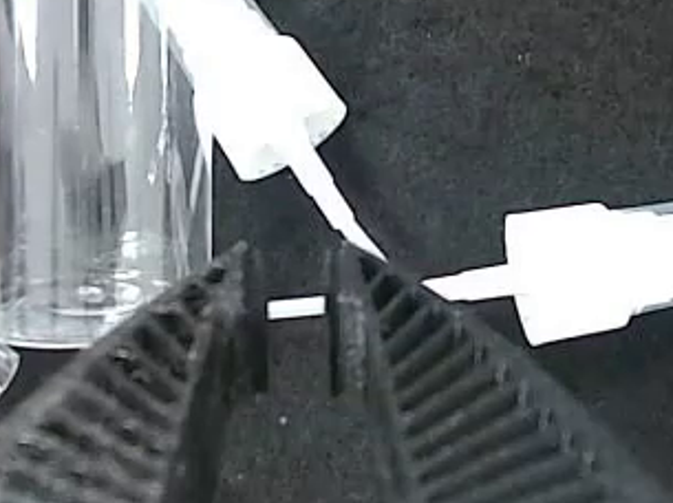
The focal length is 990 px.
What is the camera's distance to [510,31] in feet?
0.629

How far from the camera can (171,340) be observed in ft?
0.386

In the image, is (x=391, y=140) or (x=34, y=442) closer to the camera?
(x=34, y=442)

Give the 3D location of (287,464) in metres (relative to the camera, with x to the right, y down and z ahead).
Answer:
(-0.009, 0.039, 0.186)

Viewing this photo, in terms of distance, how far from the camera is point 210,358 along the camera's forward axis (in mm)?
117

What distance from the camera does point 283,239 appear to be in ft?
0.634

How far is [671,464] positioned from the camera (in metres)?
0.181

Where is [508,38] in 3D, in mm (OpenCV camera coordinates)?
(34, -42, 192)

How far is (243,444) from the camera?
188 mm

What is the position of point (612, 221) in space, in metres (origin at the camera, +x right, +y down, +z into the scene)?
(0.048, -0.005, 0.170)

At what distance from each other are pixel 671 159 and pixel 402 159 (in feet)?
0.169

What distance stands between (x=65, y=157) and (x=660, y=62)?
113 millimetres

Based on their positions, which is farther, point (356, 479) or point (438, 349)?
point (356, 479)

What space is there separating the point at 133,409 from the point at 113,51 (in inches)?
2.46

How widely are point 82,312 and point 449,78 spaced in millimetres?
84

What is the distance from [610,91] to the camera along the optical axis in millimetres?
189

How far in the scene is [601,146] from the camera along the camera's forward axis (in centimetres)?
18.8

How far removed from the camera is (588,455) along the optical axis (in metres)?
0.099

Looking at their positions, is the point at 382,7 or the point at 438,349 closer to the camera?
the point at 438,349

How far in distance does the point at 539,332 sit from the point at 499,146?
0.037 m
